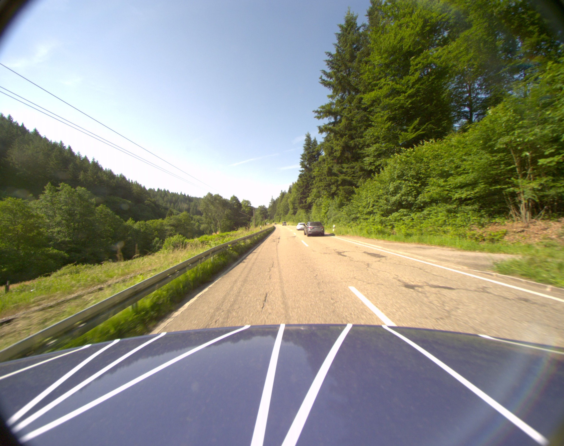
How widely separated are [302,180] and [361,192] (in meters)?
41.6

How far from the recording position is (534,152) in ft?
31.7

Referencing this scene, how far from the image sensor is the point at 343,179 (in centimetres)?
2536

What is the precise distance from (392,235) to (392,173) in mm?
5276

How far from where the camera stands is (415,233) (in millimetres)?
13505

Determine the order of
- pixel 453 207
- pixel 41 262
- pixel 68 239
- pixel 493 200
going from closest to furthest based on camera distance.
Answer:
pixel 493 200, pixel 453 207, pixel 41 262, pixel 68 239

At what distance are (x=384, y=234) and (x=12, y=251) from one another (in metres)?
49.6

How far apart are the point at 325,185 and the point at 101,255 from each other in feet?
225

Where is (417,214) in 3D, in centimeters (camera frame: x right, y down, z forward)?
(1075, -82, 1585)

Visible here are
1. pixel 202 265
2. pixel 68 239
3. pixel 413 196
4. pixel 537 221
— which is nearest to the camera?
pixel 202 265

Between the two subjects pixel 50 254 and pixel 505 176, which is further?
pixel 50 254

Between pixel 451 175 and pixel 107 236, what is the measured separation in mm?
88834

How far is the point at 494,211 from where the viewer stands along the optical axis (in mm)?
11318

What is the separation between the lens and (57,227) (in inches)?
2112

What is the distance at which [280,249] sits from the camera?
1228 centimetres

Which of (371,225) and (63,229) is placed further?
(63,229)

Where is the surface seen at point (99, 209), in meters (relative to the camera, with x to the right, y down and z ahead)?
(-62.30, -5.27, 67.27)

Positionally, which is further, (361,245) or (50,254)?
(50,254)

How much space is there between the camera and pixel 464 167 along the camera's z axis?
11.4m

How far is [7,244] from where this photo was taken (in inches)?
1103

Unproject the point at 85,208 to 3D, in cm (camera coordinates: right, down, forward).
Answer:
(-6015, -507, 6035)

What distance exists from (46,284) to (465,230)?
29.0m

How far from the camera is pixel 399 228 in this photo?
14428 mm
